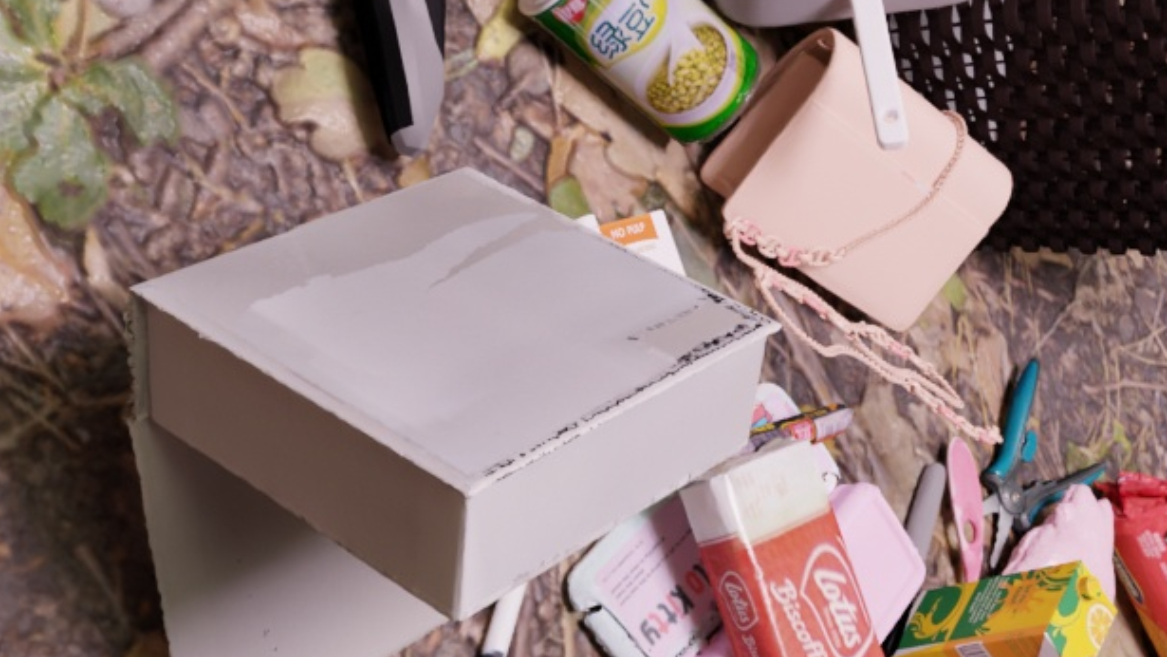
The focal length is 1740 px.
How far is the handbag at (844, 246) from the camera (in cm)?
94.2
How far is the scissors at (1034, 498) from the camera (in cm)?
111.5
